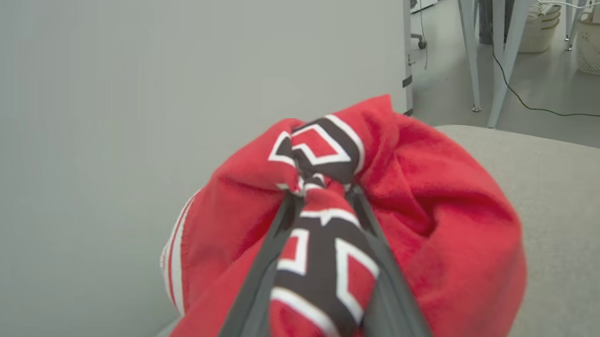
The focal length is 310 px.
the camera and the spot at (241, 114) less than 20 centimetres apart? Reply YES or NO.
NO.
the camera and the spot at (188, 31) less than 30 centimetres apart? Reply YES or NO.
NO.
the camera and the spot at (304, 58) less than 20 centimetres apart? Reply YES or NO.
NO.
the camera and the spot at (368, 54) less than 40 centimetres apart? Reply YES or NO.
NO.
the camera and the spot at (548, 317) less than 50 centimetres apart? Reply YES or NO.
YES.
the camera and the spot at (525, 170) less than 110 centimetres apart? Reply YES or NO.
YES.
